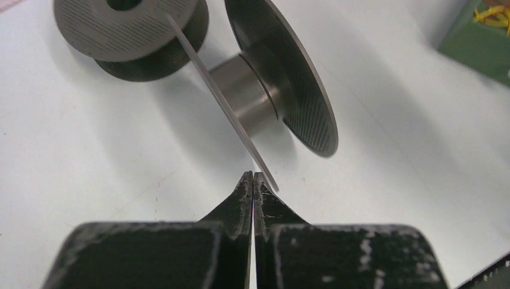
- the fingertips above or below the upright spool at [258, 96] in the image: below
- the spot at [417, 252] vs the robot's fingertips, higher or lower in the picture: lower
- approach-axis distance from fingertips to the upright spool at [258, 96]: 3.8 inches
